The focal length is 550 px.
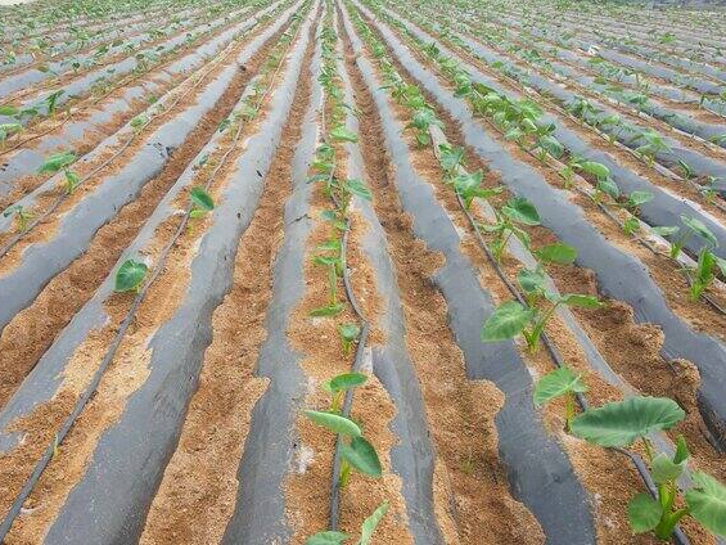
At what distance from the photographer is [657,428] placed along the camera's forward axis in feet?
8.43

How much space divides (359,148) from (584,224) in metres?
4.09

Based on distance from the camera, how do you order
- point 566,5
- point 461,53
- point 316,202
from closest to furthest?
point 316,202 < point 461,53 < point 566,5

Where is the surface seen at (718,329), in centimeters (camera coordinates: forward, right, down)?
(452, 287, 46)

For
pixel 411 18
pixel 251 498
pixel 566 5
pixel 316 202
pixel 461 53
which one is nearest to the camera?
pixel 251 498

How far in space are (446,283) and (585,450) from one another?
2.21 meters

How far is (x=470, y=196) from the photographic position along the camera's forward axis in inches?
235

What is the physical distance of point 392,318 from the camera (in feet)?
15.1

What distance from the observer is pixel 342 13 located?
31.4m

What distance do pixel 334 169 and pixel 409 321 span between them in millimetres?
3166

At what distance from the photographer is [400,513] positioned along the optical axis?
9.62 ft

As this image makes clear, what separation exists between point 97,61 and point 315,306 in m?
12.5

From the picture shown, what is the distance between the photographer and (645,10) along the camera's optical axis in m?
31.7

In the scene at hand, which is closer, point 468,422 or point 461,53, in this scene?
point 468,422

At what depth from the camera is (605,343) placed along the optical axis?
15.5 feet

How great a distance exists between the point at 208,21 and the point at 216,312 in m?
22.0

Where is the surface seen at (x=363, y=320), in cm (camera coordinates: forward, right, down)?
(425, 0, 37)

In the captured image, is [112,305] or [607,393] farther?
[112,305]

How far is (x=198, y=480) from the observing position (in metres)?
3.28

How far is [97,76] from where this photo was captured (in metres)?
12.3

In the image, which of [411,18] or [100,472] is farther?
[411,18]

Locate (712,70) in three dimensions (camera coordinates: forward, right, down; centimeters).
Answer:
(1460, 911, -528)

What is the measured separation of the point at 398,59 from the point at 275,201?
11007mm
